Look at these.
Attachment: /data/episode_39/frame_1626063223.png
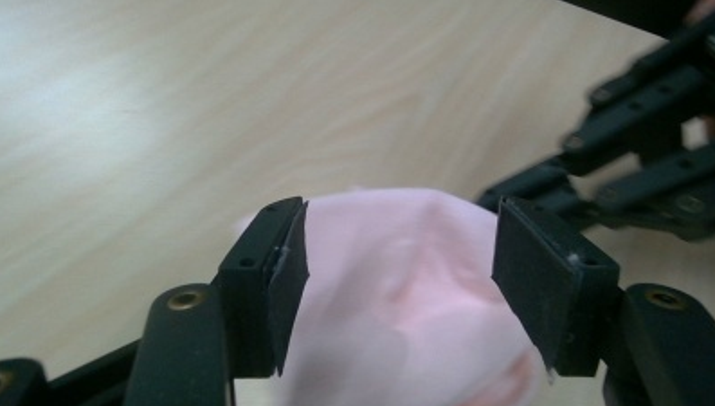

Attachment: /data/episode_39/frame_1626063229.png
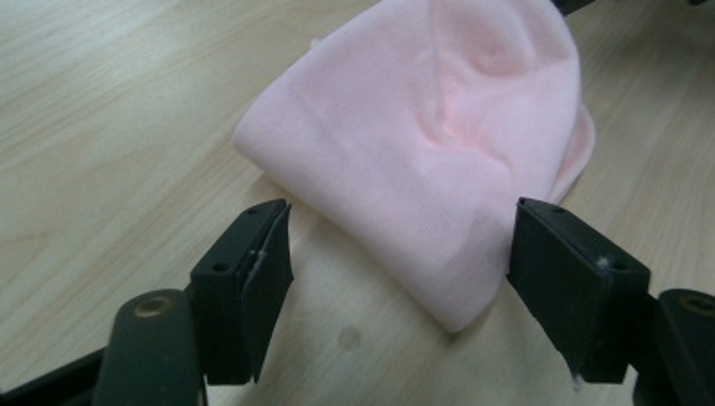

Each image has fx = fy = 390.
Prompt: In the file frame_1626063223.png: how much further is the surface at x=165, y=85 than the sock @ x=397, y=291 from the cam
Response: ~0.073 m

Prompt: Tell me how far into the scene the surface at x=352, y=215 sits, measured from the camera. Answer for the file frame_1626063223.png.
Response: ~0.144 m

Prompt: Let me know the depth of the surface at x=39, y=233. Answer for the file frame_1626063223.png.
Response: ~0.161 m

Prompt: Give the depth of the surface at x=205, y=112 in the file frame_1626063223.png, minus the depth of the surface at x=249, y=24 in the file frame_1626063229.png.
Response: 0.051 m

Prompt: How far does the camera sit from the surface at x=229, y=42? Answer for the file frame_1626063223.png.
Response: ~0.250 m

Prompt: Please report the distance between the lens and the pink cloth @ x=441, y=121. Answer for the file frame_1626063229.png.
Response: ~0.126 m

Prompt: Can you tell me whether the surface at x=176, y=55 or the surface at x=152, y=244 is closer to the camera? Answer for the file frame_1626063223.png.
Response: the surface at x=152, y=244

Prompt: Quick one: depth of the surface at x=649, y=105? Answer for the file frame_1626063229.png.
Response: ~0.154 m

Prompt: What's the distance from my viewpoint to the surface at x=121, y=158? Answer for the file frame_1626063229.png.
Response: ~0.129 m

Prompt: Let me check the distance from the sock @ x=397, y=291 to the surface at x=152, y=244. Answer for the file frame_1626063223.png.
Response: ~0.102 m

